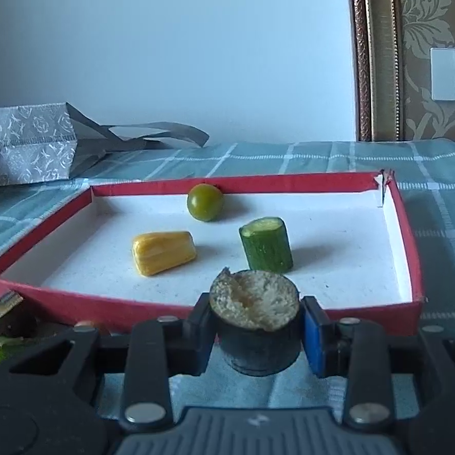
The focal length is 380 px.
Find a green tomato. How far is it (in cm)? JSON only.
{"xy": [205, 202], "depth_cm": 34.8}
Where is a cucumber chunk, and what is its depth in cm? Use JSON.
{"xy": [266, 244], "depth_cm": 26.1}
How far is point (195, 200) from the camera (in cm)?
34.9
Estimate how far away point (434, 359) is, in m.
0.070
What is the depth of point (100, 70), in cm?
76.2
